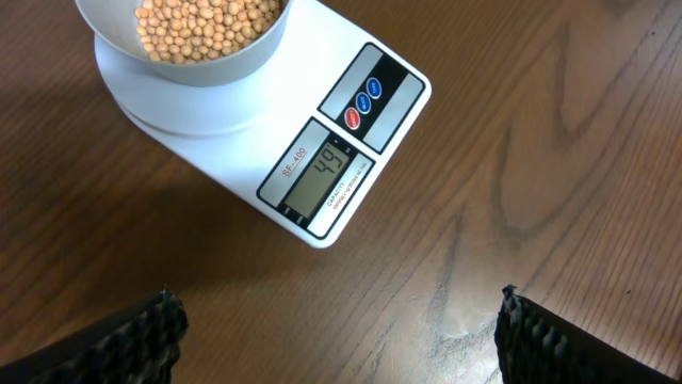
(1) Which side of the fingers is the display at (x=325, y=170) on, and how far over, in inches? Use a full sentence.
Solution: Centering the tool tip on the display at (x=325, y=170) calls for a sideways translation of 0.5 in left.
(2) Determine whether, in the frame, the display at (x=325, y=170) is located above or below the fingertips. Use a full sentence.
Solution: The display at (x=325, y=170) appears above the fingertips in the frame.
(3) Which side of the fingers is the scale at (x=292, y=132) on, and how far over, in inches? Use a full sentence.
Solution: Centering the tool tip on the scale at (x=292, y=132) calls for a sideways translation of 1.4 in left.
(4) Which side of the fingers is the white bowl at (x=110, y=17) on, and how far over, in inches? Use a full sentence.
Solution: Centering the tool tip on the white bowl at (x=110, y=17) calls for a sideways translation of 5.1 in left.
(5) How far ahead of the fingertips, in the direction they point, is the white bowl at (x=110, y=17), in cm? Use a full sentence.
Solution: Counting only the direction the gripper points, the white bowl at (x=110, y=17) is ahead of the jaw tips by 14.1 cm.
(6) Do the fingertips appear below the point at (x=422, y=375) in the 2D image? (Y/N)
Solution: N.
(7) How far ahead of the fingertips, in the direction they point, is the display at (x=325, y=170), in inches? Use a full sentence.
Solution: In the pointing direction, the distance still to close between the jaws and the display at (x=325, y=170) is 5.9 in.
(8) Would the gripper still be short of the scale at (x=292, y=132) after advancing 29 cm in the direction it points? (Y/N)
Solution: N
